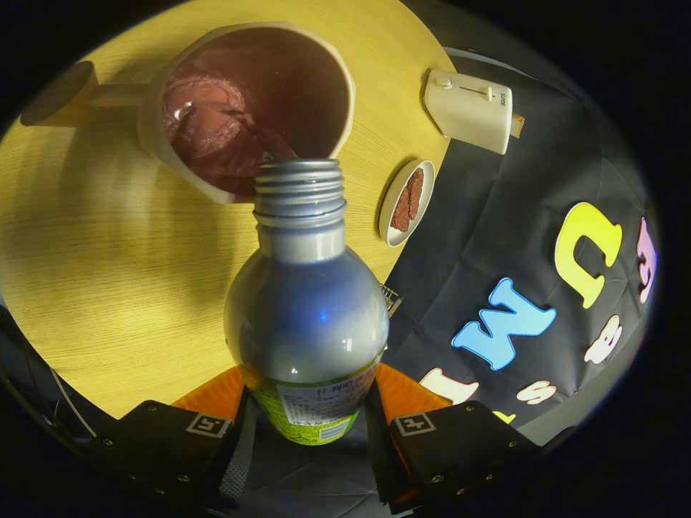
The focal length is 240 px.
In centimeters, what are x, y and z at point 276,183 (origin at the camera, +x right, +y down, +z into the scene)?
(-2.0, -2.6, 6.5)

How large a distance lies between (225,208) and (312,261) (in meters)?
0.179

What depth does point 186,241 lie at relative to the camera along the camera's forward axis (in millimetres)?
188

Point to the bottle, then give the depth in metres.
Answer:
(306,316), 0.068 metres

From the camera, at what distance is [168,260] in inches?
7.14

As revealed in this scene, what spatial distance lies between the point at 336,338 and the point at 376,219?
40.3 cm

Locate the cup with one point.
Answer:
(251, 107)

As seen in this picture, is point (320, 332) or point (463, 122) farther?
point (463, 122)

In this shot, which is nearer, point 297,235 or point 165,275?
point 297,235

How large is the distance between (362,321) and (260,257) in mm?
43

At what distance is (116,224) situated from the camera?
123 millimetres

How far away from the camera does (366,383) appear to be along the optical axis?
0.090 meters

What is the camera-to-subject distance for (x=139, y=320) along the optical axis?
0.176m

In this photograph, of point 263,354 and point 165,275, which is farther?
point 165,275

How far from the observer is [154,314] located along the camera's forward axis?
190mm

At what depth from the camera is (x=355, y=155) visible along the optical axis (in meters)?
0.312

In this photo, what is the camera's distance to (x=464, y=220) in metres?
0.685

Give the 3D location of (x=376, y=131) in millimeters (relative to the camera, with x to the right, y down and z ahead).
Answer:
(55, -226, 314)

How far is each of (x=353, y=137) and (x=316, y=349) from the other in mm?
316
